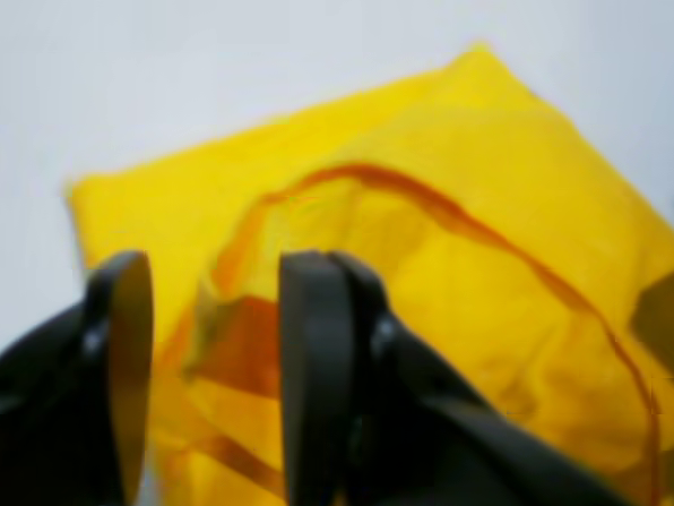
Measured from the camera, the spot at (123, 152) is 26 centimetres away.
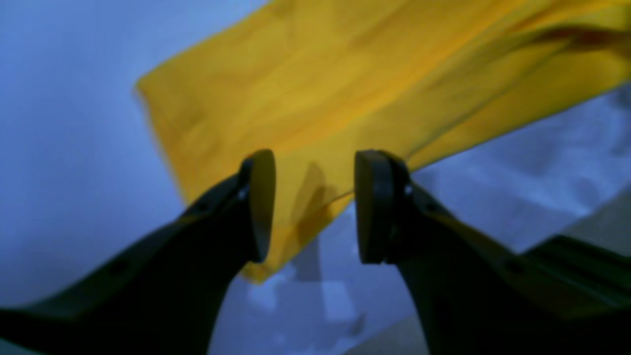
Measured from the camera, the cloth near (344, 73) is 19 centimetres away.
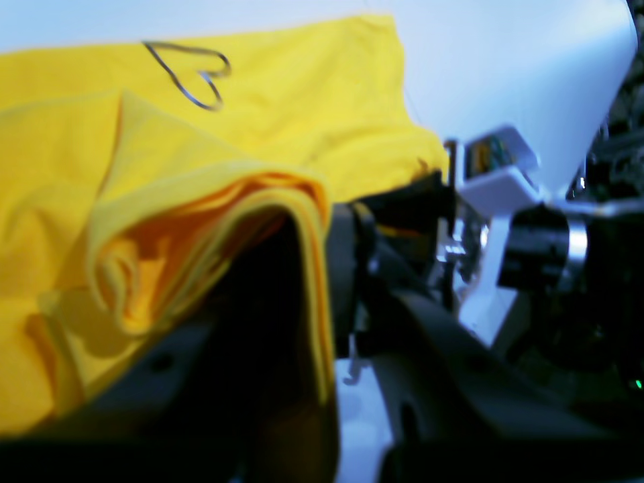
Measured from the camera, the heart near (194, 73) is 23 centimetres away.
